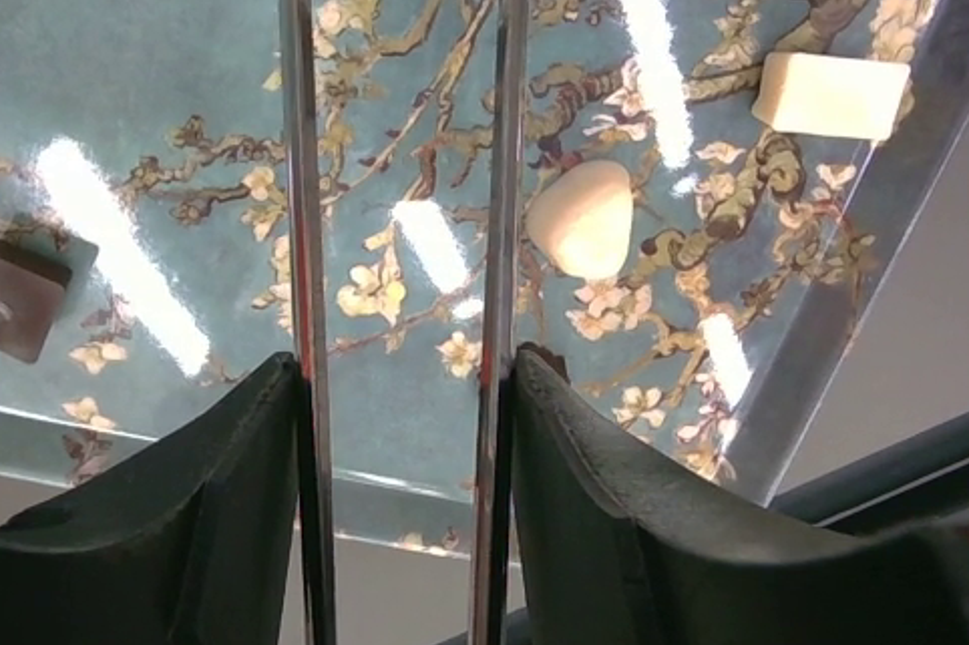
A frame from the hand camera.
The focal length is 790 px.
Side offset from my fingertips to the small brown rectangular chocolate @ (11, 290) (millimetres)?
106 millimeters to the left
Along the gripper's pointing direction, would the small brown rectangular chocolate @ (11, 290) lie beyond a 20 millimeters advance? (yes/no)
Yes
